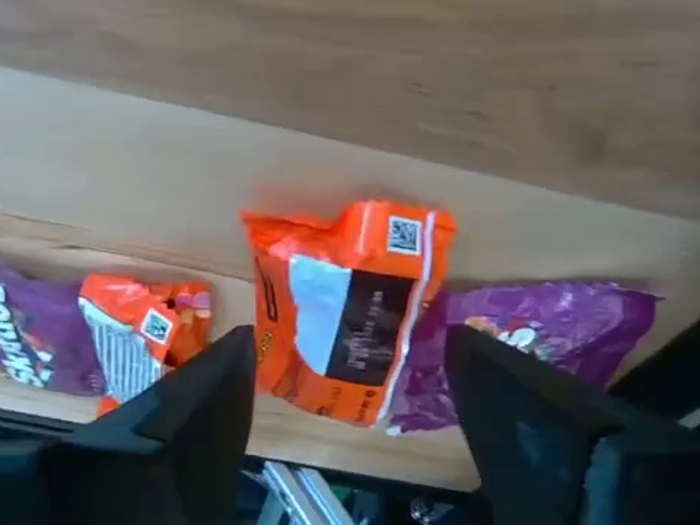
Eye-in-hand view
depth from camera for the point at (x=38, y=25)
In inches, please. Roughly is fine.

I'd estimate 3 inches.

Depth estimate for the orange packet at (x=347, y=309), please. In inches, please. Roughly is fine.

Maybe 4 inches.

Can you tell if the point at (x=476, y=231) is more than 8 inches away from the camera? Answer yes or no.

no

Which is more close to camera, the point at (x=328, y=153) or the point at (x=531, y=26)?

That's the point at (x=531, y=26).

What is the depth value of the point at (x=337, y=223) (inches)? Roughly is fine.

4 inches from the camera.

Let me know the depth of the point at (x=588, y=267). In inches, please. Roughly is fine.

It's 5 inches away.

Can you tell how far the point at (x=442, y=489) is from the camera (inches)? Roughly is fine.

Approximately 9 inches.

